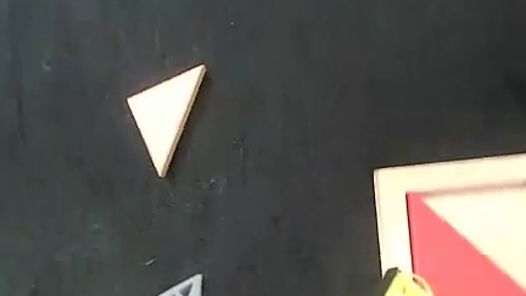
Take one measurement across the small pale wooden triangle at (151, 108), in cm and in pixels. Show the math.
Actual size ≈ 2.6 cm
Edge pixels: (128, 100), (186, 122)
Size in pixels = √((186 − 128)² + (122 − 100)²) = 62 px
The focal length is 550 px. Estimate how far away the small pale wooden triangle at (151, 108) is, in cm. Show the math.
Distance = focal length × actual size ÷ size in pixels = 550 × 2.6 ÷ 62 = 23.1 cm
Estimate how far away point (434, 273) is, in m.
0.215
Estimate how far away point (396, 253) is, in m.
0.217
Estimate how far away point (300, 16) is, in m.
0.228
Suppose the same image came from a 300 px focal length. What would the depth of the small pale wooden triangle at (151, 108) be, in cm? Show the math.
Distance = focal length × actual size ÷ size in pixels = 300 × 2.6 ÷ 62 = 12.6 cm
